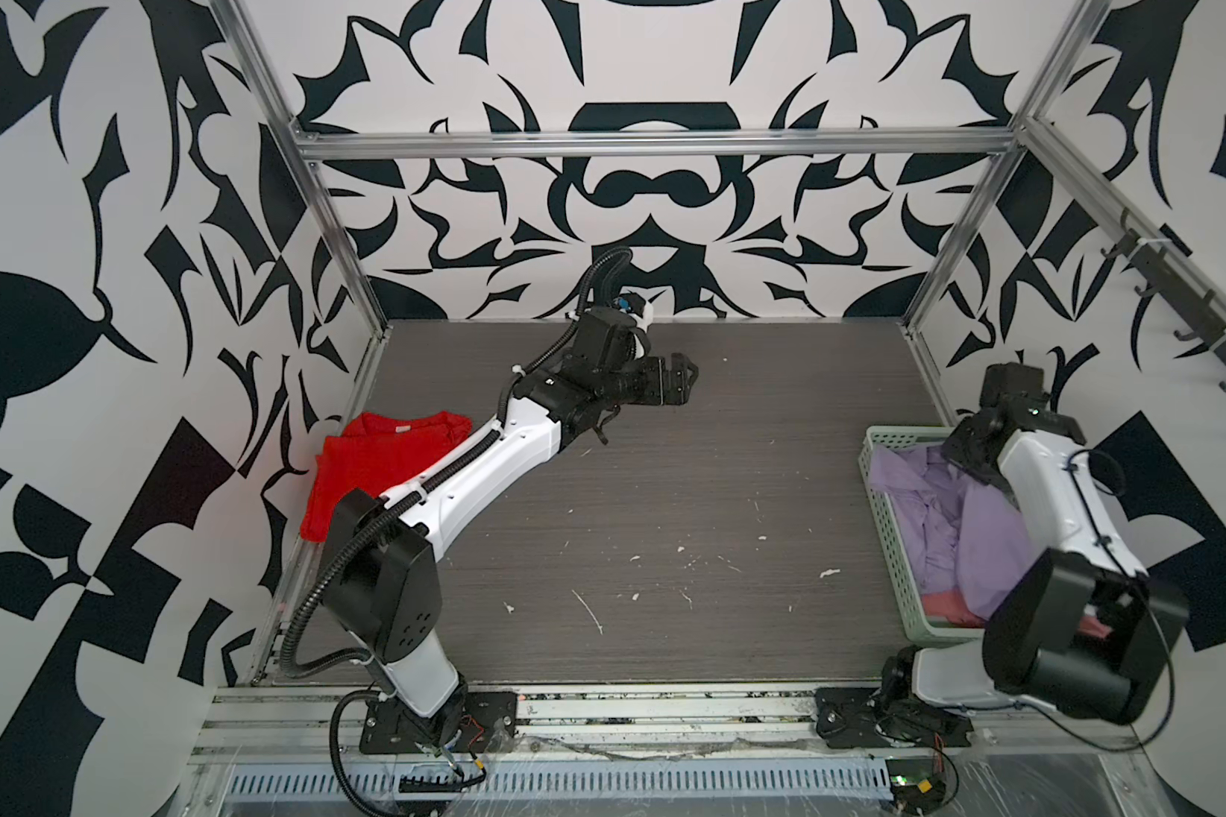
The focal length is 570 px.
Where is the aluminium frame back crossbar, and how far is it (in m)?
(315, 148), 0.953 m
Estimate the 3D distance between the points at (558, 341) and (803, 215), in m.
0.671
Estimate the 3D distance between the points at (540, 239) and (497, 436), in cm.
68.3
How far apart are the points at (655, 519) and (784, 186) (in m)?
0.647
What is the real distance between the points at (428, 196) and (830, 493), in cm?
89.6
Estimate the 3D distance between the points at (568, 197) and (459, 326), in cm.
40.6
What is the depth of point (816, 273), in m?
1.193
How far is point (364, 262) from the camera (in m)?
1.162
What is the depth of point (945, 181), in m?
1.018
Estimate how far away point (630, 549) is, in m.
0.915
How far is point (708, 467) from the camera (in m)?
1.009
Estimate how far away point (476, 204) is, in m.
1.065
